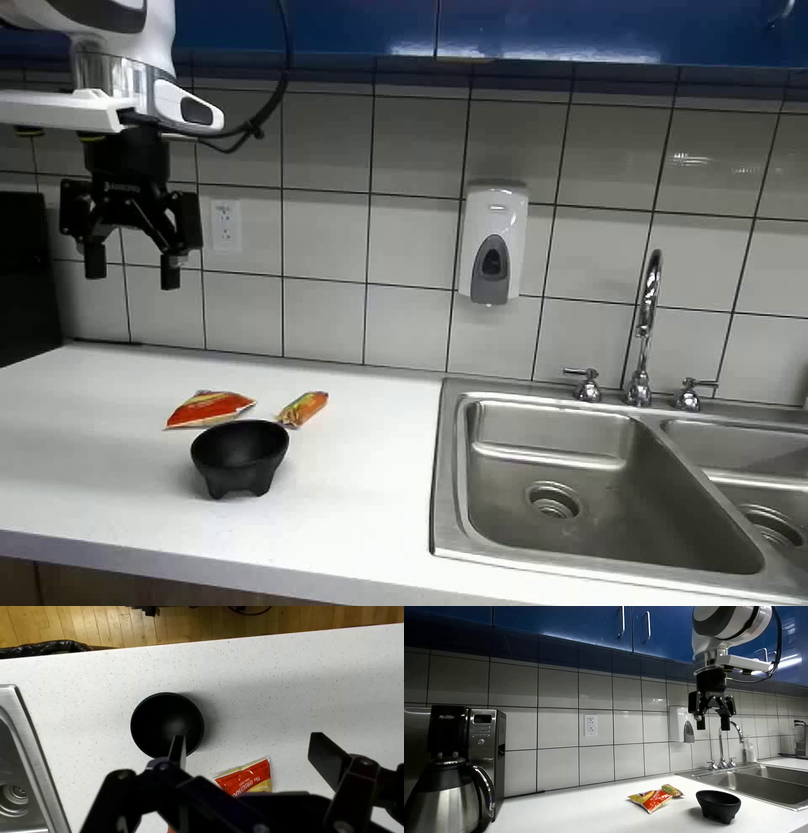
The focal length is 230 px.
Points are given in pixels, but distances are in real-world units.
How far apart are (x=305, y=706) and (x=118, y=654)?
0.360m

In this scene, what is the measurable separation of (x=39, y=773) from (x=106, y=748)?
0.149 metres

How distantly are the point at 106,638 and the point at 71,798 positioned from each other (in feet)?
4.020

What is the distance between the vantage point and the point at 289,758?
484 millimetres

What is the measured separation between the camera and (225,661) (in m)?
0.413

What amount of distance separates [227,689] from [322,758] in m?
0.301

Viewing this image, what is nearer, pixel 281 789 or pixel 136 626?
pixel 281 789

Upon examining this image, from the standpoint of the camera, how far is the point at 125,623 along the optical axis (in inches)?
56.46

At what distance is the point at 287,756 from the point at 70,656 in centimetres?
45.4

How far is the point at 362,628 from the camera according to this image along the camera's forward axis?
40.7 cm

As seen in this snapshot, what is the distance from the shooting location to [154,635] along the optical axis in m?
1.469

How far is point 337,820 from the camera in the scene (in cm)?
7.1

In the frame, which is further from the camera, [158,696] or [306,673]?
[306,673]

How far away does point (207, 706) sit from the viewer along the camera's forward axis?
43.9 centimetres

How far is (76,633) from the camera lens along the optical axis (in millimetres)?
1437

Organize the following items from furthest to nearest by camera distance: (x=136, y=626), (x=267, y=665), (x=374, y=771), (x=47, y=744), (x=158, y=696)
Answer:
(x=136, y=626), (x=47, y=744), (x=267, y=665), (x=158, y=696), (x=374, y=771)

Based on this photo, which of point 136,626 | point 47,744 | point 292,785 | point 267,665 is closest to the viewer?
point 267,665

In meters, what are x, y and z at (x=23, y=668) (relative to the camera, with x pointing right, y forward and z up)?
(-0.313, 0.400, 0.084)

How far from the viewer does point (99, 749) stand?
0.456 metres

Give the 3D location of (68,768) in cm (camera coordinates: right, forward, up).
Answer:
(-27.4, 46.6, -10.6)

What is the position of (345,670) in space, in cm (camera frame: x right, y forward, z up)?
(26.3, 42.9, 8.6)

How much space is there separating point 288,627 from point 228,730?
130.3cm

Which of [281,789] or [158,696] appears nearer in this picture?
[158,696]
